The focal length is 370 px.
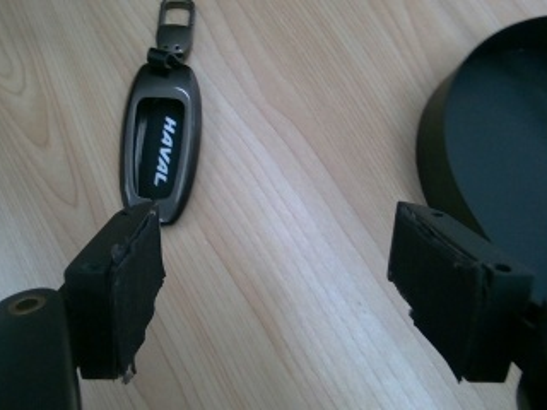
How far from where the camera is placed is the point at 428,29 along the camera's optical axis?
9.44 inches

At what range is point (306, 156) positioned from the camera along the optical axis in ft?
0.691

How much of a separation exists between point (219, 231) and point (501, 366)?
0.142 metres

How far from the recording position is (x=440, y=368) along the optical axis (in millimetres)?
192

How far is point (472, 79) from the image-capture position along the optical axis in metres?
0.232

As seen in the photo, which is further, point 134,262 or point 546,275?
point 546,275

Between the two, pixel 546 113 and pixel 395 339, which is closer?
pixel 395 339

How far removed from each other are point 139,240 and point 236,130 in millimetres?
140

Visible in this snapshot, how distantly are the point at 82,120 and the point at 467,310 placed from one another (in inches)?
8.03

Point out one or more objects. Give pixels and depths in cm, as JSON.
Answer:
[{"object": "black tray", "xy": [532, 154], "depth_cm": 22.5}]

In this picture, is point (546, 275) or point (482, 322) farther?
point (546, 275)

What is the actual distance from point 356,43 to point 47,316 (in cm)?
22.7

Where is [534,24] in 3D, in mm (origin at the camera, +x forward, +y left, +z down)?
(218, -145, -101)

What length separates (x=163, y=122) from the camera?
0.616 feet

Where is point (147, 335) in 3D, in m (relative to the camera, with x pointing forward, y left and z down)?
(0.179, 0.062, 0.065)

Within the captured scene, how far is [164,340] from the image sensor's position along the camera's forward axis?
0.180 meters

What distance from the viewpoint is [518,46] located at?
0.778 ft

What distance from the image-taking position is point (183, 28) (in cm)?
21.2
